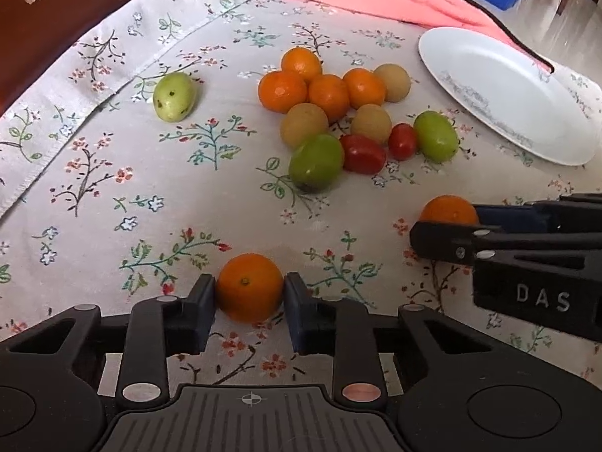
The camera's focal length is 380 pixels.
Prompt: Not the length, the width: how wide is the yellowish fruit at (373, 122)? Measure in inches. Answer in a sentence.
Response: The yellowish fruit at (373, 122) has a width of 1.0 in.

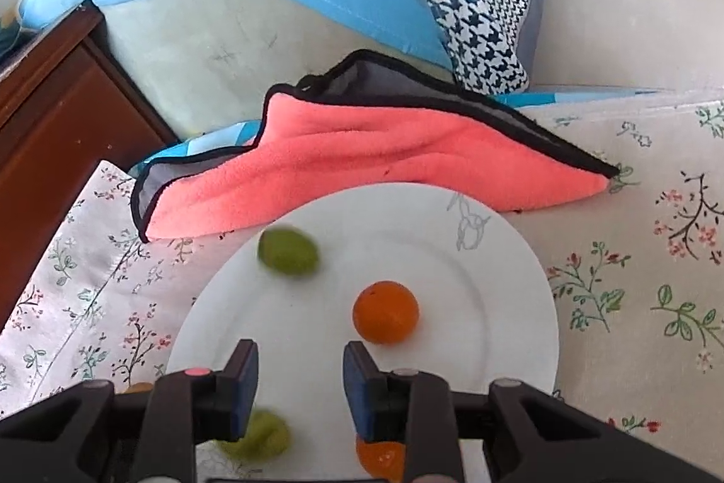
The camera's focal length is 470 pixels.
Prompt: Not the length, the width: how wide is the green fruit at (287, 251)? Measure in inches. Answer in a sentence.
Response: The green fruit at (287, 251) has a width of 1.4 in.

